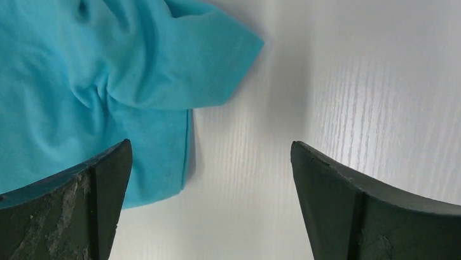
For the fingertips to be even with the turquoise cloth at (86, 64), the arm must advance 77 mm.
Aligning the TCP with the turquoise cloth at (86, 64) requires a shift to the left.
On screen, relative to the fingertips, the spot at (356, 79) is higher.
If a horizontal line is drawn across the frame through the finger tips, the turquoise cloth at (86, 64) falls above it.
